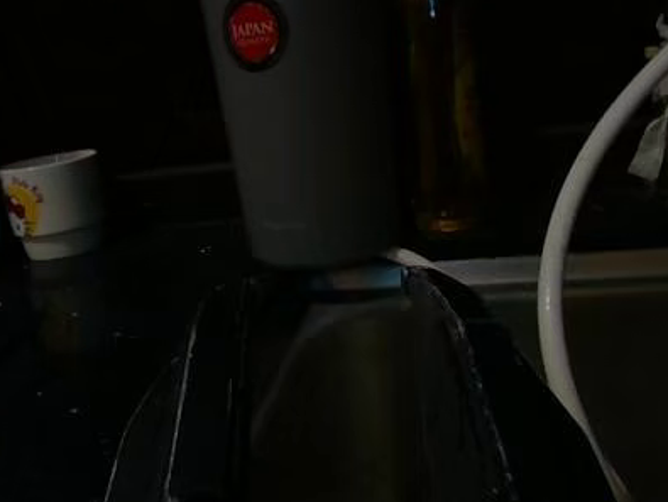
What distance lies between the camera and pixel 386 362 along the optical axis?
0.454 meters

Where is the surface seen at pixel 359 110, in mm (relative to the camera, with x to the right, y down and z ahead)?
(16, -90, 432)

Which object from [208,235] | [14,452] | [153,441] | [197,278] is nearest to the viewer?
[153,441]

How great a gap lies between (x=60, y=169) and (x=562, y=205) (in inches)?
15.75

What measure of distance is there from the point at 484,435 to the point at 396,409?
0.395 metres

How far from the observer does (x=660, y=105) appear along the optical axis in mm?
458

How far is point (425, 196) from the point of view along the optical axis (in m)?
0.490

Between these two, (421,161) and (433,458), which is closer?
(433,458)

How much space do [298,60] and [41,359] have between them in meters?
0.231

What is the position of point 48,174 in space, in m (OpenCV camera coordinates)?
(-0.236, -0.063, 0.542)

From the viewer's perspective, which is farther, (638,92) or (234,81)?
(234,81)

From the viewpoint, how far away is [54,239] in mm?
559

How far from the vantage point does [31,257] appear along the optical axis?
569 mm

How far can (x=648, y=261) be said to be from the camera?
0.450 metres

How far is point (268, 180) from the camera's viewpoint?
447 mm

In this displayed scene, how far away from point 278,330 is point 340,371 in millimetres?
51

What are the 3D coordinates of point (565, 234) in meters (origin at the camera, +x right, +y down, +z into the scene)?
(0.108, -0.009, 0.328)

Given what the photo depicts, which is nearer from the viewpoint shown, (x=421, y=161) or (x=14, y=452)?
(x=14, y=452)

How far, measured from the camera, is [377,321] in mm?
456

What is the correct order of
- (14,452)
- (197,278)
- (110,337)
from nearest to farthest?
1. (14,452)
2. (110,337)
3. (197,278)

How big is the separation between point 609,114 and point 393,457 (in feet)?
0.862

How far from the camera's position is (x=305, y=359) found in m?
0.425

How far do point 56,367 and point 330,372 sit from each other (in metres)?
0.166
